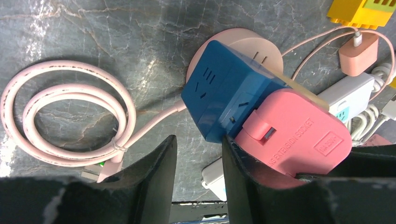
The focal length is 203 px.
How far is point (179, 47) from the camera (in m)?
0.187
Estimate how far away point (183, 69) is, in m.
0.202
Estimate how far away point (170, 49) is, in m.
0.185
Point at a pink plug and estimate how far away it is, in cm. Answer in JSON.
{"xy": [295, 135], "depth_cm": 12.7}
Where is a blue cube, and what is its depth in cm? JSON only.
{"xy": [224, 93], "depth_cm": 13.2}
